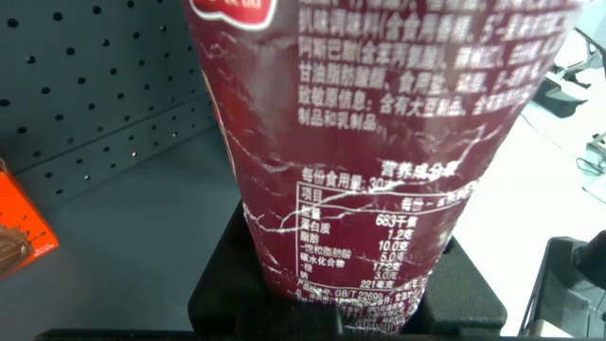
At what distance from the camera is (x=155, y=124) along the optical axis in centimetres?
30.8

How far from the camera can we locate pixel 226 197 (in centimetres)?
31.8

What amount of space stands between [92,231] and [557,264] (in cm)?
55.7

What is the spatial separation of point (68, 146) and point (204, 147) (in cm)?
13.0

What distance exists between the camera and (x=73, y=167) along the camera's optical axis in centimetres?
25.7

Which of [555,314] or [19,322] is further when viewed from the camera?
[555,314]

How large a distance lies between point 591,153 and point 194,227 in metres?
1.39

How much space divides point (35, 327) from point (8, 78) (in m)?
0.16

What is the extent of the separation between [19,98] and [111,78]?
0.06 metres

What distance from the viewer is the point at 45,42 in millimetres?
200

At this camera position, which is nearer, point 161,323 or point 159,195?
point 161,323

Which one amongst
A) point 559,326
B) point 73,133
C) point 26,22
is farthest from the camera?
point 559,326

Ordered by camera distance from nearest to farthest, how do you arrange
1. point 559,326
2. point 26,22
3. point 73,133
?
point 26,22 → point 73,133 → point 559,326

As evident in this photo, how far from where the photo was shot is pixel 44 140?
231mm

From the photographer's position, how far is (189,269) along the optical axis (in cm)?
25.7

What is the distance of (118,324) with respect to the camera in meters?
0.22

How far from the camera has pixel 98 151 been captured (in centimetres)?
27.0

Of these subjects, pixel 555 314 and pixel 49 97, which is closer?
pixel 49 97

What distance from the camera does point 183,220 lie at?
28.4cm

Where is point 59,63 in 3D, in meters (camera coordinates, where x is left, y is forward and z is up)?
(0.170, 0.212, 0.078)

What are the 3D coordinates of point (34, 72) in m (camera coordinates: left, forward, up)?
(0.180, 0.204, 0.069)

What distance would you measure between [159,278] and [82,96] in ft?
0.51

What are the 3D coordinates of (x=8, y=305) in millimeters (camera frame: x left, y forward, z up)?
(195, 203, -86)
